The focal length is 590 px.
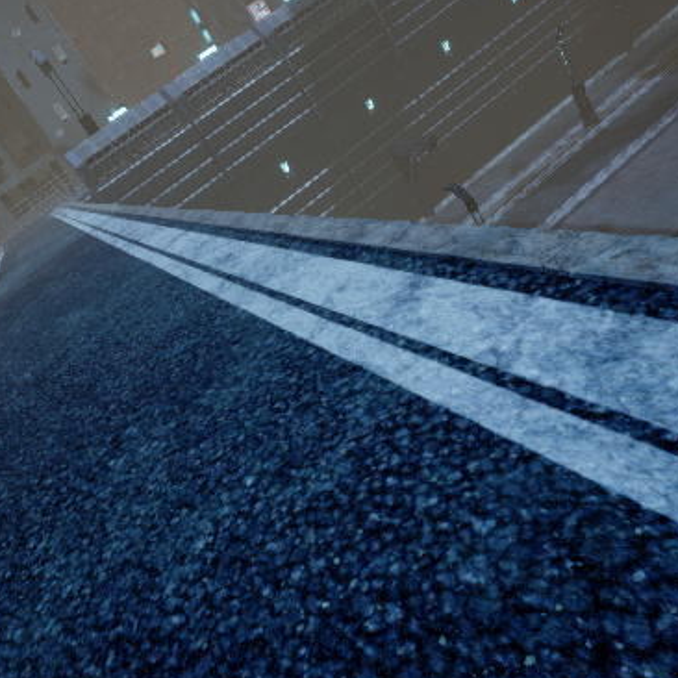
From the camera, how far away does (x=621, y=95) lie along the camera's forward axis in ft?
115

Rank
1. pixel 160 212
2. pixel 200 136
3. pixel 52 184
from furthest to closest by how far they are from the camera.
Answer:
1. pixel 52 184
2. pixel 200 136
3. pixel 160 212

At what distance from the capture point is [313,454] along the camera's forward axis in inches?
102

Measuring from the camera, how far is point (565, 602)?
1653 millimetres

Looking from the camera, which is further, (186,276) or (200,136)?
(200,136)

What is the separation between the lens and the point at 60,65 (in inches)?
1410

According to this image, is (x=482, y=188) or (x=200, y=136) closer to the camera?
(x=200, y=136)

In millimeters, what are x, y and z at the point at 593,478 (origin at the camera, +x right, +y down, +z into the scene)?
(709, 390, 1891)

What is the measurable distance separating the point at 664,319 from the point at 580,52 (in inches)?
1707

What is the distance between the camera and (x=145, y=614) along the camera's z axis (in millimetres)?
2309

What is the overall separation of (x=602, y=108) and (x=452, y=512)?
3840 cm

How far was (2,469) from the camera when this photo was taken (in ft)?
13.8

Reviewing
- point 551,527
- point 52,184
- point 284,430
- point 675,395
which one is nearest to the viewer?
point 551,527

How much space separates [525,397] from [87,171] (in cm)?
2807

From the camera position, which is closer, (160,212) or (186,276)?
(186,276)

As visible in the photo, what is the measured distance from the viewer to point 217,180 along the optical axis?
1136 inches

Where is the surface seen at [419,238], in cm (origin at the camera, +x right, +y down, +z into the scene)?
(46, -63, 369)

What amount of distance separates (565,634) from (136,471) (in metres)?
2.31

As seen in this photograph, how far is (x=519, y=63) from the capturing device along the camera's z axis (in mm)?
36564

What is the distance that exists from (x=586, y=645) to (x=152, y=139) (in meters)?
29.5

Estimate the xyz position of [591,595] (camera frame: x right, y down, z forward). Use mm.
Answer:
(599, 619, 1640)

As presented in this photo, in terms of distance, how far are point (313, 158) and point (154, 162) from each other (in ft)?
28.8

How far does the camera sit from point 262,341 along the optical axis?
3.70m
